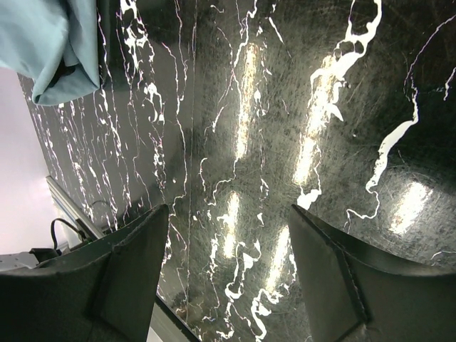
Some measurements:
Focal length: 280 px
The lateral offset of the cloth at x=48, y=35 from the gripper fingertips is 205mm left.
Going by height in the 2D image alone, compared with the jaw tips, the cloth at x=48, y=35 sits higher.
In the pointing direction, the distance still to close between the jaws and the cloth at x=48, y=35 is 241mm.
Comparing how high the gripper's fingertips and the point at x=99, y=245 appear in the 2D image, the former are higher.
